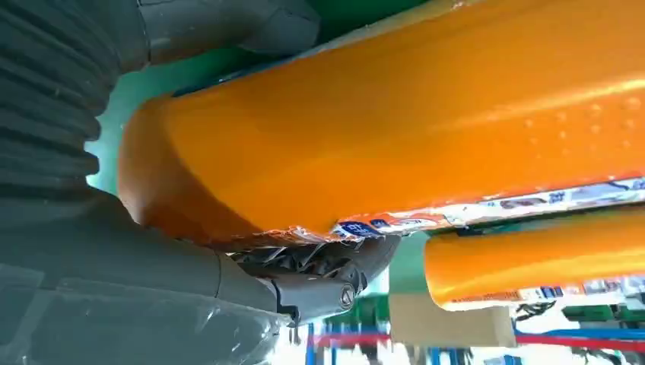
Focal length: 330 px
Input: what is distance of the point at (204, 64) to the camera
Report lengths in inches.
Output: 4.9 inches.
